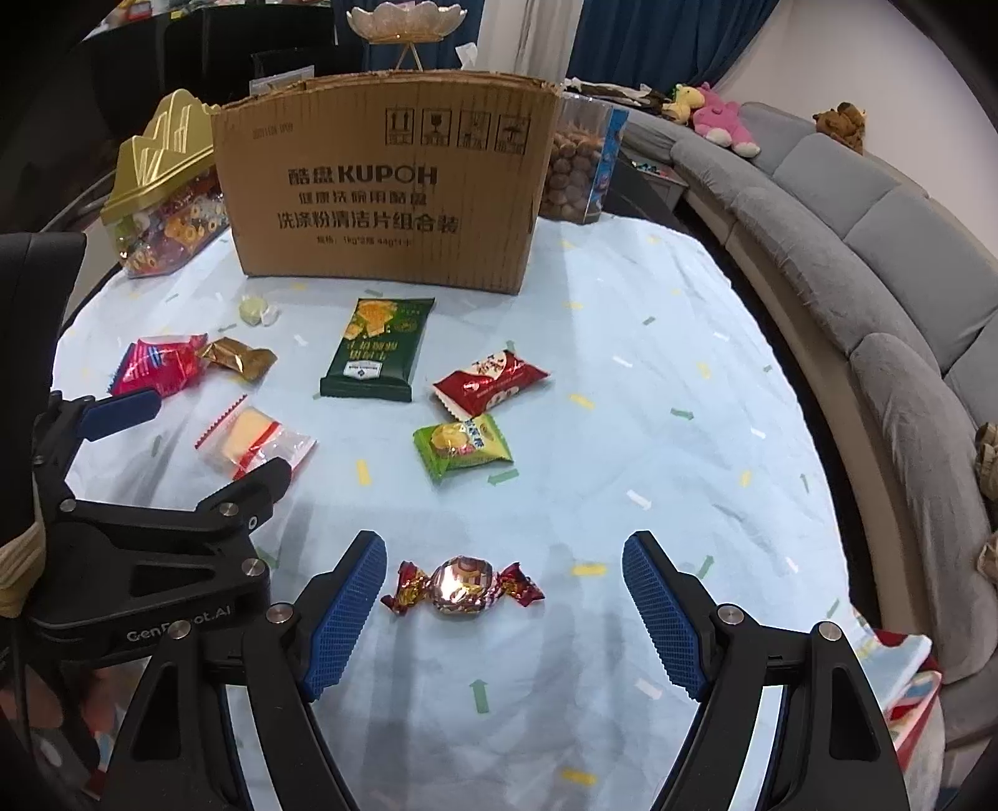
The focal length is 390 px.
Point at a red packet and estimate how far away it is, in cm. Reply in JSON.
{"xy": [492, 380], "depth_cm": 19.1}
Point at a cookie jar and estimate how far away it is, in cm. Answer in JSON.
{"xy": [574, 168], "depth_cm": 30.8}
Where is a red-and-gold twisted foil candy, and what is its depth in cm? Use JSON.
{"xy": [461, 587], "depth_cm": 13.4}
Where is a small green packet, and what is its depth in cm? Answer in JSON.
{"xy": [465, 446], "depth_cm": 17.1}
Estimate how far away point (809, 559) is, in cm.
16.8
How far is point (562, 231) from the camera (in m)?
0.338
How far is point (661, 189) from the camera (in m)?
1.315
